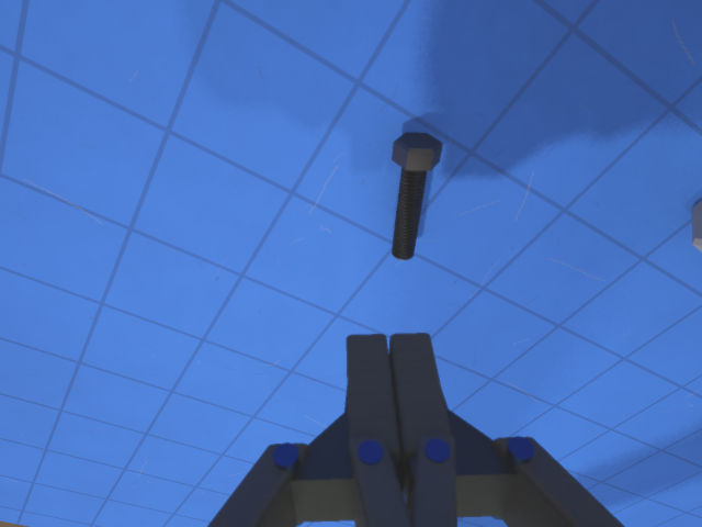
Which is nearer in depth, pixel [556, 394] or pixel [638, 32]? Answer in a sentence.
Answer:
Pixel [638, 32] is nearer.
which is nearer, the bolt at [415, 166] or pixel [174, 302]
Answer in a sentence.
Answer:
The nearer one is the bolt at [415, 166].
Pixel [68, 21] — depth (millimetres)? No need to be exact. Tell me briefly.
Answer:
121 mm, roughly.
Work out which of pixel [246, 112] and pixel [405, 317] is closer to the camera. Answer in a sentence.
Answer:
It looks like pixel [246, 112] is nearer.
What is the distance between the bolt at [415, 166] and pixel [246, 112], measured point to point (millimetres)? No need to be exact. Answer in a sentence.
Answer:
They're about 51 mm apart.
How far does pixel [624, 506] lie from the point of view of this shot (millimetres)? No need to be exact. Tell me briefly.
Answer:
Approximately 300 mm.
Between pixel [624, 506] and pixel [556, 394], how far is it (millimetres)? No need to be exact. Tell me briefly.
Answer:
Approximately 141 mm.
need distance pixel [405, 317] to pixel [174, 302]
Measure in millimetres. No need to be exact. Tell me briefly.
Answer:
Best guess: 91 mm.
